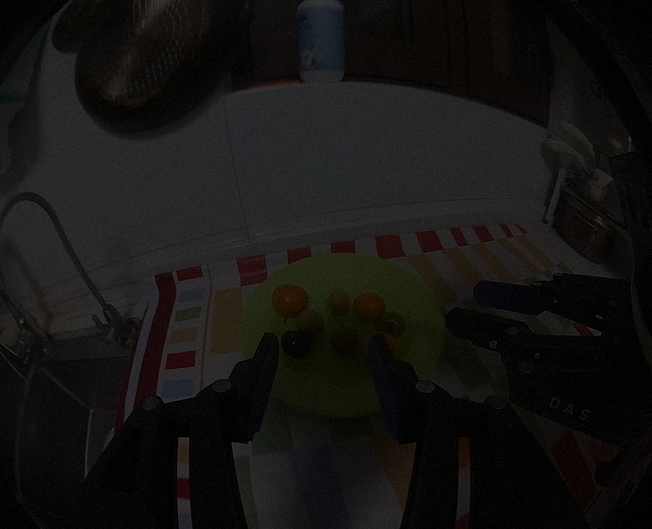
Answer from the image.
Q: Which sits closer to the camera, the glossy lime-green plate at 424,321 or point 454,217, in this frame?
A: glossy lime-green plate at 424,321
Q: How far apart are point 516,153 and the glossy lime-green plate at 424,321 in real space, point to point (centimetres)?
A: 41.7
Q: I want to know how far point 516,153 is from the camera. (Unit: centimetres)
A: 34.5
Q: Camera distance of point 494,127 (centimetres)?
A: 30.4
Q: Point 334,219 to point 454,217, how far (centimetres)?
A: 21.8
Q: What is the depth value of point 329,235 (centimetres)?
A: 35.9
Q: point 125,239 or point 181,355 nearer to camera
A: point 181,355
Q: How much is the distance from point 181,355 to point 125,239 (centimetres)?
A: 20.1
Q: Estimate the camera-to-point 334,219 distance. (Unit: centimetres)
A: 35.9
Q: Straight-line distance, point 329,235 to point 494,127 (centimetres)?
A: 36.1
